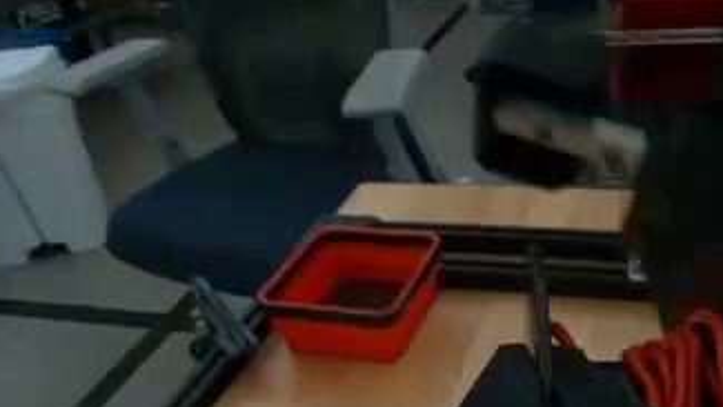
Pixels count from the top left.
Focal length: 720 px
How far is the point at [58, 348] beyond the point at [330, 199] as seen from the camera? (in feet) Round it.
Estimated 2 feet.
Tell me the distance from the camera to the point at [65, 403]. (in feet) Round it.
Looks like 6 feet.
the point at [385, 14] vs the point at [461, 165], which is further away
The point at [461, 165] is more distant.
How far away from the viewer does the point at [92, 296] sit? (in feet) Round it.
The point at [92, 296] sits about 7 feet away.
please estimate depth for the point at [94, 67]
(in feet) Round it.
Somewhere near 5 feet.
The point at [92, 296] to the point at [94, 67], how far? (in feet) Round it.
Somewhere around 3 feet.
